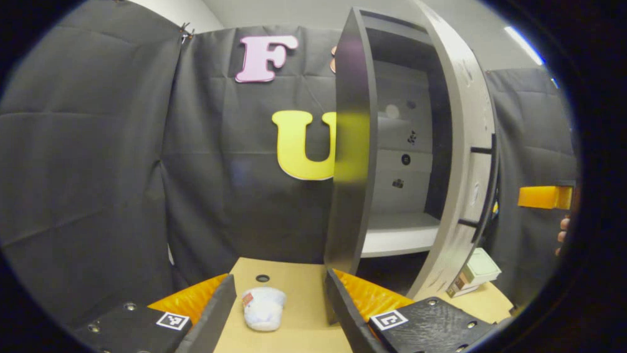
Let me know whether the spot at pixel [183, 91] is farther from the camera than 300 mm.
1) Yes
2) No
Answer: 1) Yes
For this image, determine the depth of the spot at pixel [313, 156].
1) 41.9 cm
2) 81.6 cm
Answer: 2) 81.6 cm
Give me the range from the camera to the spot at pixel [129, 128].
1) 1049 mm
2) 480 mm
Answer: 2) 480 mm
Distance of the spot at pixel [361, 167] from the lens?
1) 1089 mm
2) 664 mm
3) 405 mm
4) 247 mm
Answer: 3) 405 mm
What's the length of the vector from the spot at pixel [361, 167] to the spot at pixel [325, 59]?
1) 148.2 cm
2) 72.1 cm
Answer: 2) 72.1 cm
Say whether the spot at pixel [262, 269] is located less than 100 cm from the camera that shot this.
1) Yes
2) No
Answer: 1) Yes
